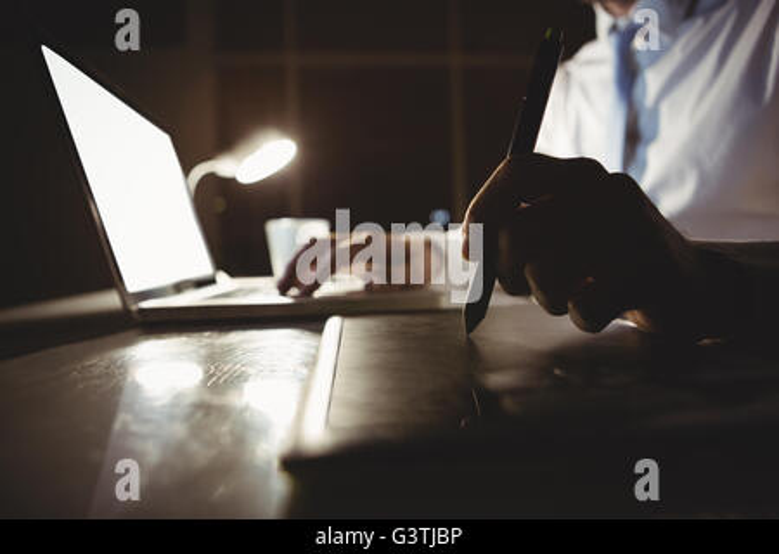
**Depth reading at the stylus pen?
(1) 43 in
(2) 21 in
(3) 11 in
(4) 5 in**
3

**Which is at less depth: the spot at (554,222) or the blue necktie?
(1) the spot at (554,222)
(2) the blue necktie**
1

**Of the spot at (733,68) and the spot at (466,456), which lies nearer to the camera?
(1) the spot at (466,456)
(2) the spot at (733,68)**
1

